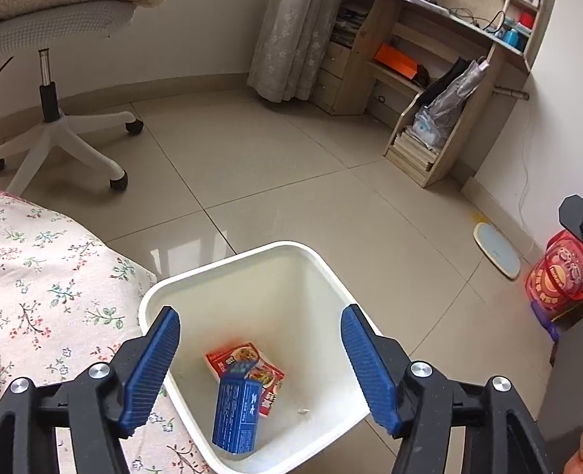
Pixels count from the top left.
**So how much further back is the red snack package at [242, 354] than the blue box at [237, 414], then? (Unit: m)**
0.11 m

**What's the range from the camera to the swivel chair at [50, 130]? (Unit: m)**
0.58 m

**Report the depth value at the white trash bin at [314, 265]. (Unit: m)**
0.36 m

**How far is the spot at [485, 141] from where the picture was taken? (Unit: m)**
1.13 m

**Estimate the real-world distance between the spot at [438, 48] and the spot at [271, 92]. (Unit: m)**
0.85 m

**distance camera the floral tablecloth at [26, 265]
(Unit: m)**
0.23 m

**the depth at the spot at [438, 48]? (Unit: m)**
1.08 m

**What's the z-distance of the spot at [430, 41] from the camera? (Unit: m)**
1.09 m

